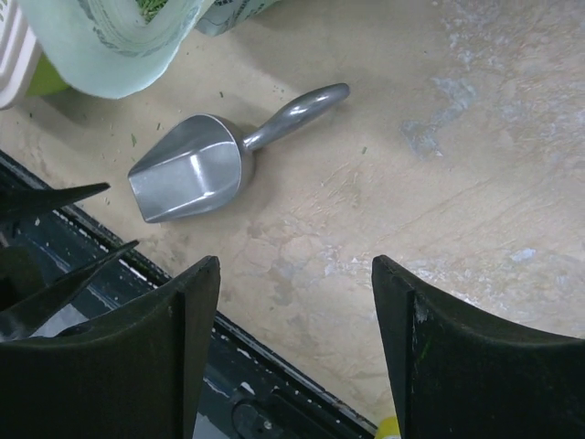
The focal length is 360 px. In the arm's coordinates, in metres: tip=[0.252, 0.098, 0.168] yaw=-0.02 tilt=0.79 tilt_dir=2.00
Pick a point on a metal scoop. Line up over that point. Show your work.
Metal scoop: pixel (199, 165)
Where the gripper would land: (376, 208)
Gap right in the picture ≈ -0.173 m
Gap up in the picture ≈ 0.033 m
Picture right, in the arm's axes = (cos(yaw), sin(yaw)) = (cos(-0.02), sin(-0.02)) = (1.000, -0.020)
Picture up, in the arm's axes = (-sin(yaw), cos(yaw)) = (0.020, 1.000)
Move = gap right × picture right + gap up × picture up = -0.173 × (1.000, -0.020) + 0.033 × (0.020, 1.000) = (-0.172, 0.036) m
Target = tip + move = (0.252, 0.098) + (-0.172, 0.036) = (0.080, 0.134) m
Distance to move = √((-0.172)² + 0.036²) = 0.176 m
Lined up to begin with (within 0.02 m)? 0.176 ≥ 0.02, so no
